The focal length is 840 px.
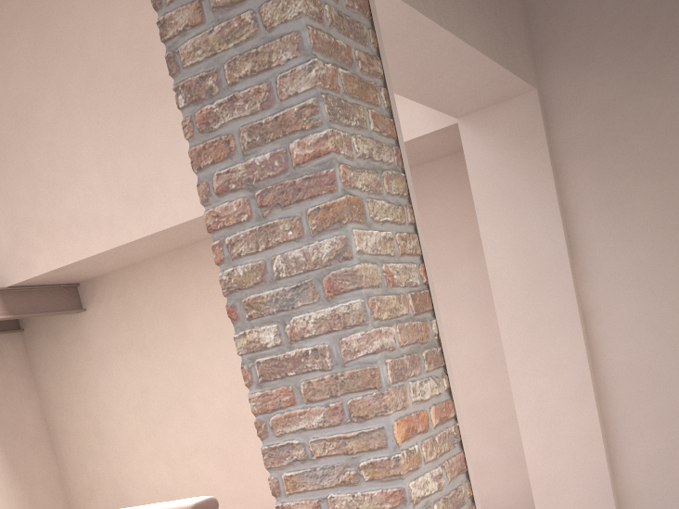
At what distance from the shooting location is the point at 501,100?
4167 millimetres

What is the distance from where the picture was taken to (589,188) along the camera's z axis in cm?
409

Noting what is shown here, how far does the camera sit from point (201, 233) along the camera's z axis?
5.61 meters

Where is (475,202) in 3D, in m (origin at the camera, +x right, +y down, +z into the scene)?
(0.65, -0.23, 4.25)

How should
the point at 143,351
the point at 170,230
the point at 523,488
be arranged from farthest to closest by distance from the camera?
the point at 143,351 > the point at 170,230 > the point at 523,488

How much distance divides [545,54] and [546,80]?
11cm

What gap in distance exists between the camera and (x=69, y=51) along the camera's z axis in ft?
18.0

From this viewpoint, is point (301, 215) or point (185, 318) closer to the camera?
point (301, 215)

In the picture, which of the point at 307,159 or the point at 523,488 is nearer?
the point at 307,159

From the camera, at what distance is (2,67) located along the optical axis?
18.8ft

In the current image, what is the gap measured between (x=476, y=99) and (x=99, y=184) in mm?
2490

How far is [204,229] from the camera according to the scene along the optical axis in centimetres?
550

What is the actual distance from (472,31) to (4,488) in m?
4.75

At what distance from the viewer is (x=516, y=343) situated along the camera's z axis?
4144mm

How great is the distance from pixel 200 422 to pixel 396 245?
4.01 metres

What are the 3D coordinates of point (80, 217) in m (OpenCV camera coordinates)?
(-1.63, -0.22, 5.48)

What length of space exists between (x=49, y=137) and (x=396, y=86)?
113 inches

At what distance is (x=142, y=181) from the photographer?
5.25 m

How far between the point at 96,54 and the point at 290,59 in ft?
11.8

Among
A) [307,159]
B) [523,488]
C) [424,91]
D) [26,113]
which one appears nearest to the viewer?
[307,159]

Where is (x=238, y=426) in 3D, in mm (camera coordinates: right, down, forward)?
(-704, 1171, 5782)

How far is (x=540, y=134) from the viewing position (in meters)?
4.11
